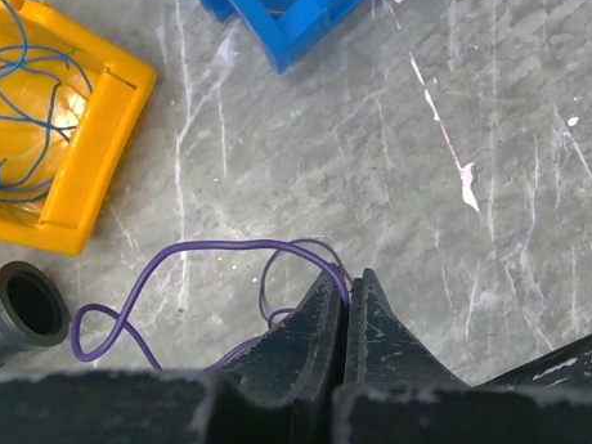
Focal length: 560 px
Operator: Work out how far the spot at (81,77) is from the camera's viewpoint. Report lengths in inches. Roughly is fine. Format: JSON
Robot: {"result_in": 14}
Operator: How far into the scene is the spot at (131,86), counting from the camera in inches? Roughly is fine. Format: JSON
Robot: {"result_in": 13}
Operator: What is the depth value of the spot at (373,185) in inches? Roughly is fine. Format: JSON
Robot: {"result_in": 14}
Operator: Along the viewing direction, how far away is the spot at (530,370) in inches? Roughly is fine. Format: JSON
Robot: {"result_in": 13}
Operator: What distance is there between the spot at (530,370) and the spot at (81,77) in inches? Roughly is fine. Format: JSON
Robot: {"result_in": 13}
